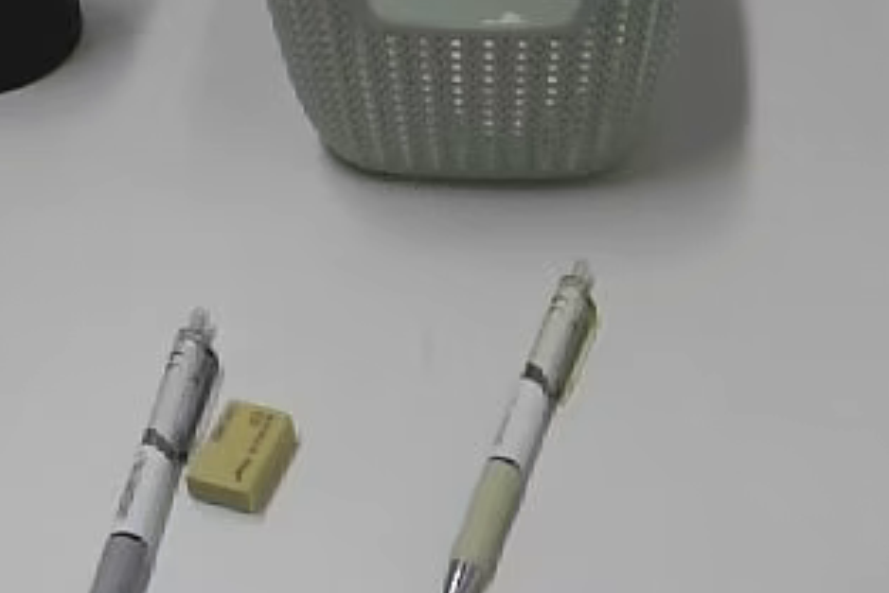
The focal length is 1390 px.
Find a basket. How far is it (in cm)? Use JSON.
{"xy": [475, 7], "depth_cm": 46.4}
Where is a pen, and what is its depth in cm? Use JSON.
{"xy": [569, 322], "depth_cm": 44.7}
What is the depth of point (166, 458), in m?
0.41
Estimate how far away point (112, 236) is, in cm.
48.3
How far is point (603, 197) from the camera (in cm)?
49.7
